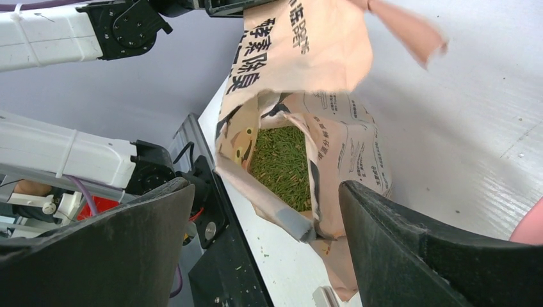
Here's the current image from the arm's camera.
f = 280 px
Which way must you shift to be aligned with the bag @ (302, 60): left or right? Use a full sentence.
To center on the bag, the arm must translate right.

So how far away from us is the bag in this picture? Use a full sentence.
The estimated depth of the bag from the camera is 19 cm.

